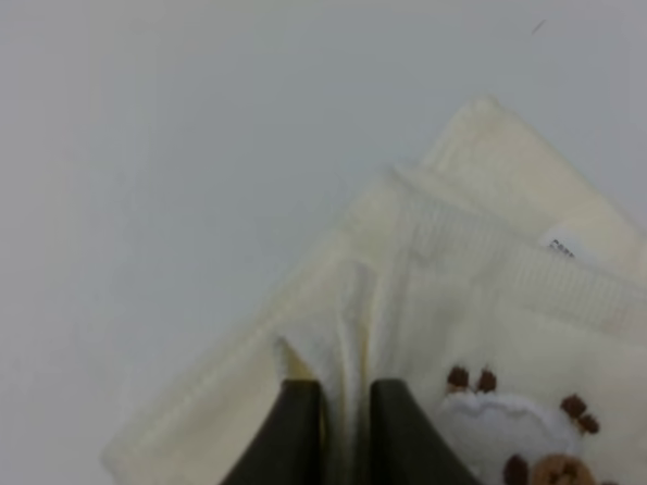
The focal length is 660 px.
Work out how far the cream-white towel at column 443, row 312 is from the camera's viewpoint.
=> 6.5 inches
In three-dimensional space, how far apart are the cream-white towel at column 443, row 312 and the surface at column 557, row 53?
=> 3.5 inches
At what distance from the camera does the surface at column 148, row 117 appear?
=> 7.5 inches
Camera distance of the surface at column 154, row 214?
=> 7.3 inches
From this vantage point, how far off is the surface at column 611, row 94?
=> 7.7 inches
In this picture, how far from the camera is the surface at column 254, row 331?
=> 6.9 inches
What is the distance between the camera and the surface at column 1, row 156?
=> 7.4 inches
